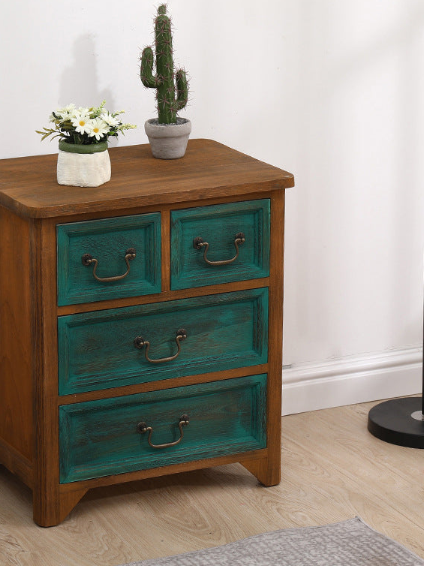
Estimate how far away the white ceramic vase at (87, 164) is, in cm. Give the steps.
Endpoints: (56, 163), (110, 163)
Real size ≈ 11.6 cm
Size in pixels = 110 − 56 = 54 px
Focal length ≈ 1660 px
Depth = focal length × real size / size in pixels = 1660 × 11.6 / 54 = 356.6 cm
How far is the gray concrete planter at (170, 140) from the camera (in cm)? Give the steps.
Endpoints: (144, 128), (191, 128)
Real size ≈ 11.2 cm
Size in pixels = 191 − 144 = 47 px
Depth = focal length × real size / size in pixels = 1660 × 11.2 / 47 = 395.6 cm
